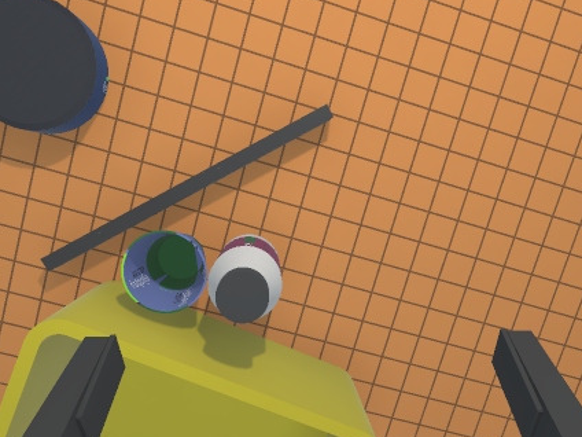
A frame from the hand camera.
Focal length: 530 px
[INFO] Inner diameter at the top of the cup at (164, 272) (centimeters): 5.1
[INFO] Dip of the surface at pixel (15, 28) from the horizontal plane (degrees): 0
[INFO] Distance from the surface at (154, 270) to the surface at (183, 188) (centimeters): 6.3
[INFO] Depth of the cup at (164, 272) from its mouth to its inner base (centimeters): 6.4
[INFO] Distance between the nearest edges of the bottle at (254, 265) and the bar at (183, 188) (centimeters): 4.3
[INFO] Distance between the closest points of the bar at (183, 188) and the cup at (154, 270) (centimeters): 1.6
